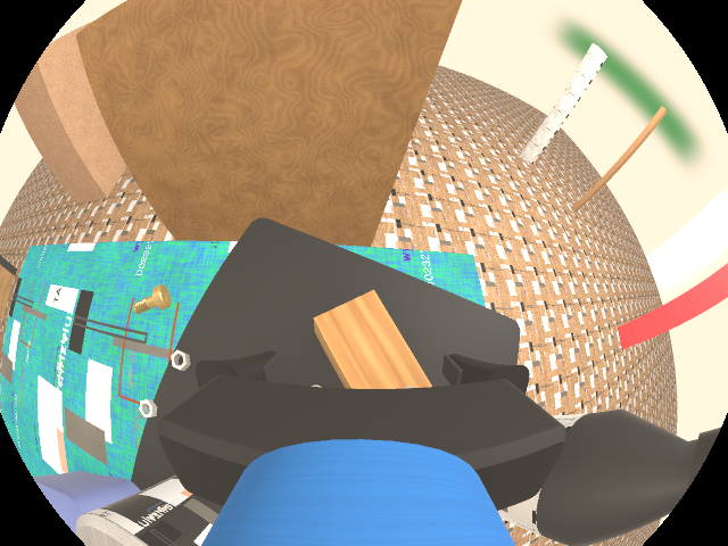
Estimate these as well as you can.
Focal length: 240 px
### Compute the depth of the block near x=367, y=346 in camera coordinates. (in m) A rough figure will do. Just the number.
0.13

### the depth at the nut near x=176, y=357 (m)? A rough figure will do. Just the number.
0.13

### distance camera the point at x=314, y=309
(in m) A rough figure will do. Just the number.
0.17

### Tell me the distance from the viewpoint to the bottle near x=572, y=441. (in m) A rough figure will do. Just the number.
0.05

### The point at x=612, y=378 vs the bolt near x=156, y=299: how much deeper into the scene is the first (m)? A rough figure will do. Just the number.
0.72

